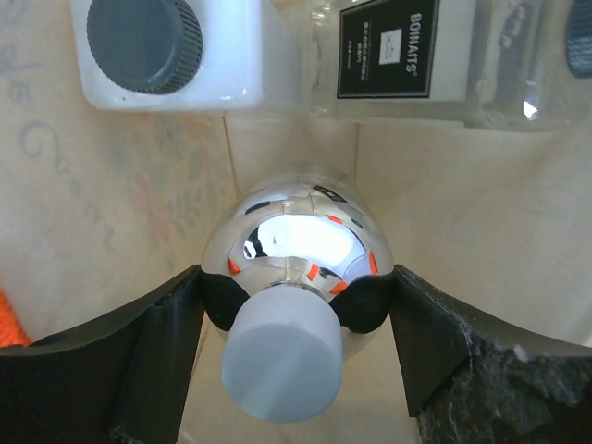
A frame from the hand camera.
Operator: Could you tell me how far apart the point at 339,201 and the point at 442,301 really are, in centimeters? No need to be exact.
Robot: 5 cm
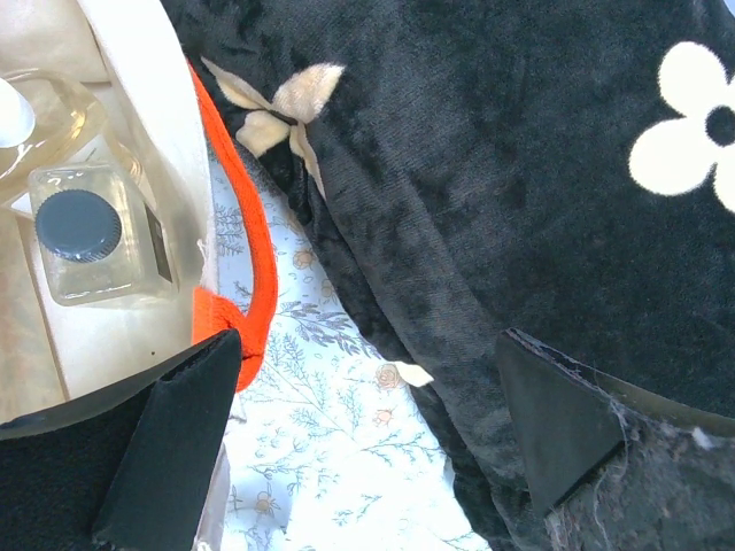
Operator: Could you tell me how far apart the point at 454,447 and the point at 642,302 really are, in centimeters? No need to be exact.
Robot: 21 cm
